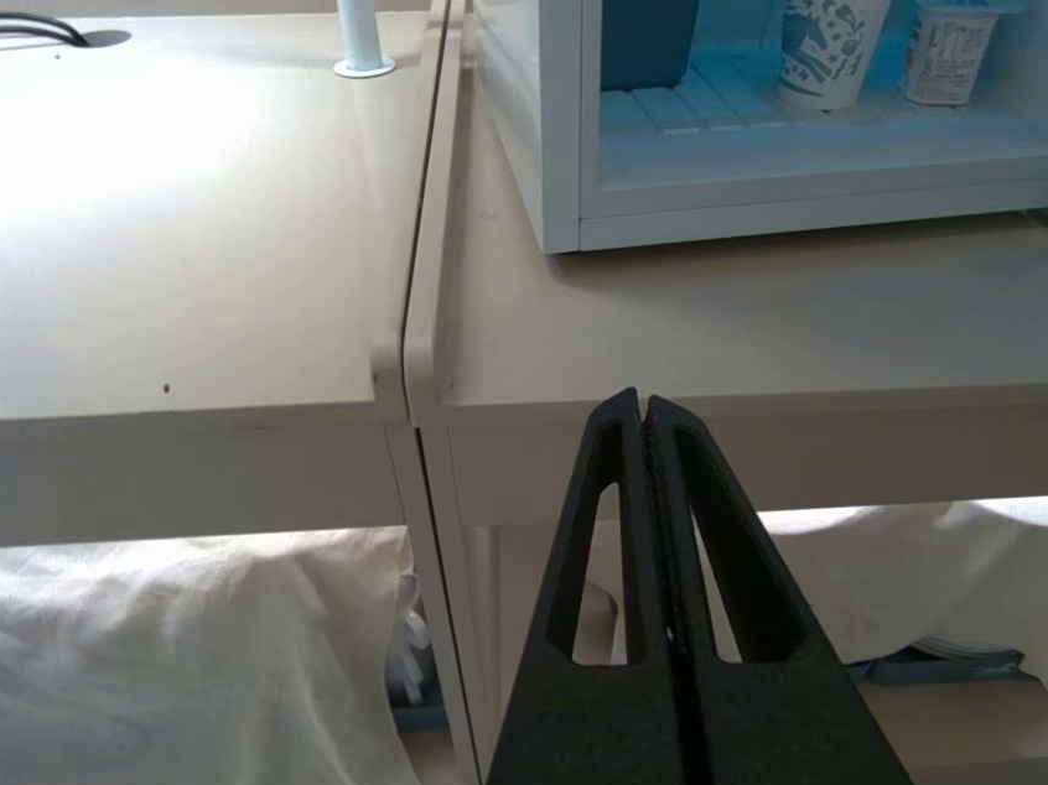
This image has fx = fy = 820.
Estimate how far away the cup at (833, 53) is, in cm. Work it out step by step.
Physical span ≈ 5.5 cm
Opposite edges: (784, 50), (873, 56)
Span in pixels = √((873 − 784)² + (56 − 50)²) = 89 px
Distance = focal length × physical span / span in pixels = 820 × 5.5 / 89 = 50.7 cm
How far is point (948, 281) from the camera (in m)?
0.482
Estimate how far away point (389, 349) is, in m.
0.385
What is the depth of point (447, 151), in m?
0.548
